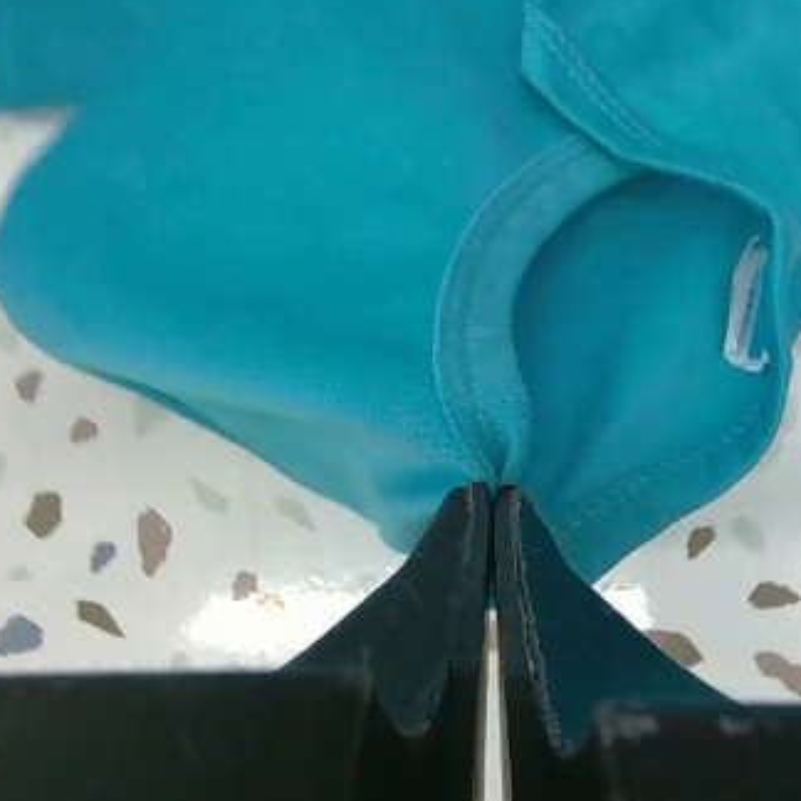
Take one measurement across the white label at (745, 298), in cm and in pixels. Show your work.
Real span ≈ 3.1 cm
Opposite edges: (745, 248), (745, 369)
Apparent span = 369 - 248 = 121 px
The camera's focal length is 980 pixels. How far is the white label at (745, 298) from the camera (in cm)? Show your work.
Distance = focal length × real span / apparent span = 980 × 3.1 / 121 = 25.1 cm
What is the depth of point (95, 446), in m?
0.31
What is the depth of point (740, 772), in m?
0.03
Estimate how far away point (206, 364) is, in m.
0.24
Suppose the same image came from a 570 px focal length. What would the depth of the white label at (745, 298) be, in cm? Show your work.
Distance = focal length × real span / apparent span = 570 × 3.1 / 121 = 14.6 cm
